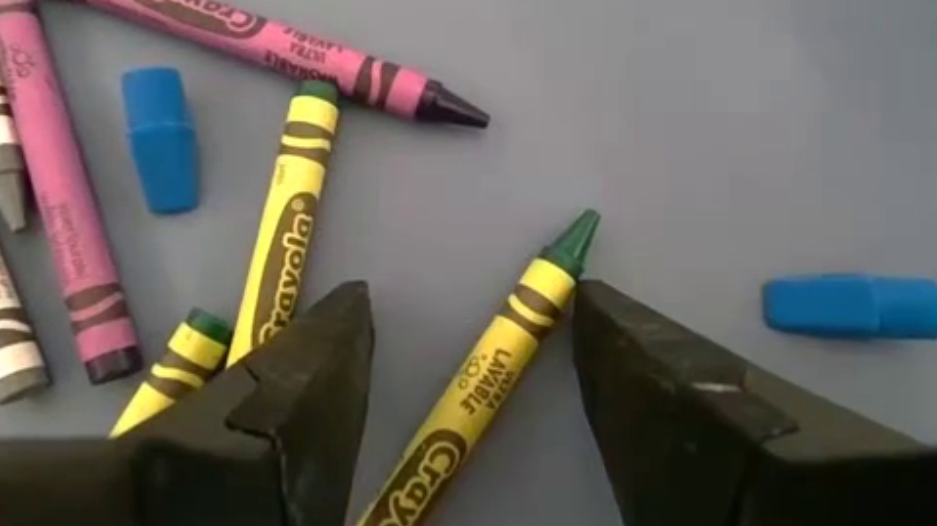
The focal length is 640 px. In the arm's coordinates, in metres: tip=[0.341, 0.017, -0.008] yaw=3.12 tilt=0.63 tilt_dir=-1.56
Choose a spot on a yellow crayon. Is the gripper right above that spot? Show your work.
Yellow crayon: pixel (443, 429)
Where the gripper would land: (475, 319)
Error right in the image ≈ -0.006 m
Error up in the image ≈ -0.018 m
Image right, in the arm's axes = (cos(yaw), sin(yaw)) = (cos(3.12), sin(3.12)) = (-1.000, 0.022)
Image up, in the arm's axes = (-sin(yaw), cos(yaw)) = (-0.022, -1.000)
Move = error right * image right + error up * image up = -0.006 * (-1.000, 0.022) + (-0.018) * (-0.022, -1.000) = (0.006, 0.018) m
New position = tip + move = (0.341, 0.017) + (0.006, 0.018) = (0.347, 0.035) m
Distance to move = sqrt(0.006^2 + 0.018^2) = 0.019 m
Lined up (within 0.02 m)? 0.019 < 0.02, so yes
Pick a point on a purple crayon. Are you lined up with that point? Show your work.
Purple crayon: pixel (108, 349)
Where the gripper would land: (475, 319)
Error right in the image ≈ -0.059 m
Error up in the image ≈ -0.006 m
Image right, in the arm's axes = (cos(yaw), sin(yaw)) = (cos(3.12), sin(3.12)) = (-1.000, 0.022)
Image up, in the arm's axes = (-sin(yaw), cos(yaw)) = (-0.022, -1.000)
Move = error right * image right + error up * image up = -0.059 * (-1.000, 0.022) + (-0.006) * (-0.022, -1.000) = (0.059, 0.005) m
New position = tip + move = (0.341, 0.017) + (0.059, 0.005) = (0.400, 0.022) m
Distance to move = sqrt(0.059^2 + 0.005^2) = 0.059 m
Lined up (within 0.02 m)? 0.059 >= 0.02, so no
